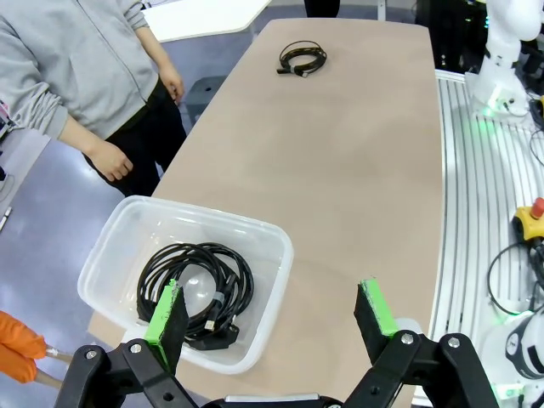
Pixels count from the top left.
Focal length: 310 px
1. the spot at [152, 238] or the spot at [390, 334] nearer to camera
Should be the spot at [390, 334].
2. Which one is closer to the lens, the spot at [70, 323] or the spot at [257, 53], in this image?
The spot at [257, 53] is in front.
3. distance from camera to the spot at [348, 30], in millimetres?
The depth is 900 millimetres.
4. how far is it the spot at [348, 30] to the spot at [257, 53]
Answer in millimetres.
Close to 324 millimetres.
